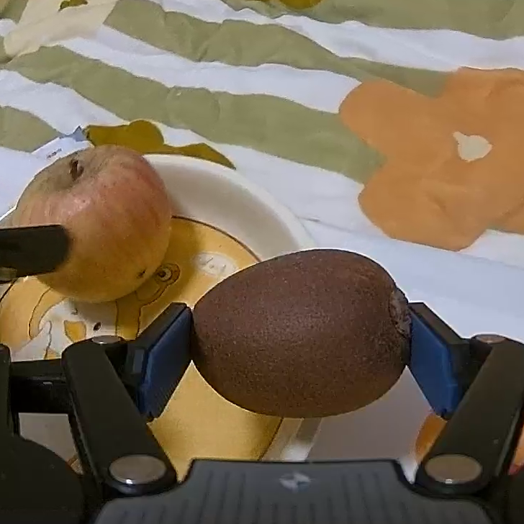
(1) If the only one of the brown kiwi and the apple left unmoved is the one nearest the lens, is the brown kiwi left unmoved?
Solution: yes
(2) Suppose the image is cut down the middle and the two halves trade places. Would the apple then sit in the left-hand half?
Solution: no
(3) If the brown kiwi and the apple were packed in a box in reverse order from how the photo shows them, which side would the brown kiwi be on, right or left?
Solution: left
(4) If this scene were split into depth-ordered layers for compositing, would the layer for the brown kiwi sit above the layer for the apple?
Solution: yes
